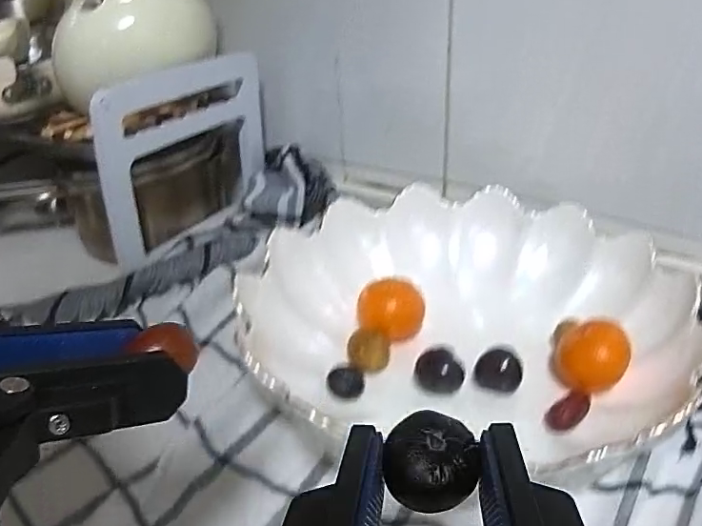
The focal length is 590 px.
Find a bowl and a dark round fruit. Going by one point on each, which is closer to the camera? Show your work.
Bowl: pixel (659, 283), depth ≈ 37.5 cm
Dark round fruit: pixel (432, 460), depth ≈ 11.6 cm
Depths: 11.6 < 37.5
Answer: dark round fruit
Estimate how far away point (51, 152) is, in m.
0.413
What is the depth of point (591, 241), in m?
0.426
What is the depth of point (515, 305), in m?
0.426
